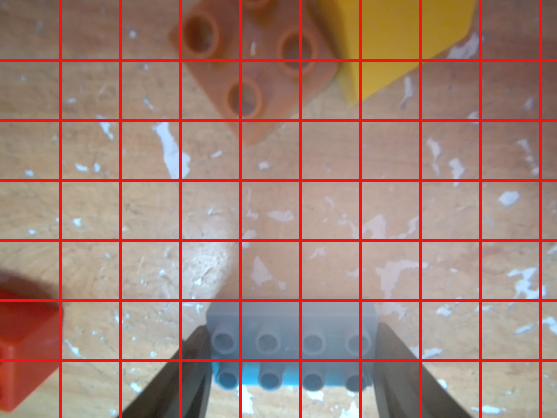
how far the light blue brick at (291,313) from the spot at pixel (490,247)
7.8 cm
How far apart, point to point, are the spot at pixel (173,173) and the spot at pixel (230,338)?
6.0 cm
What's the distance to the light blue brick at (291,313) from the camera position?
8.5 cm
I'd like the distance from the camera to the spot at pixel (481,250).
8.4 cm
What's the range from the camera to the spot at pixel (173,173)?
8.9 cm
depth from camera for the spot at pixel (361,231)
8.7 cm
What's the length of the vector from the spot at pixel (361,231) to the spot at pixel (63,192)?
11.5 cm
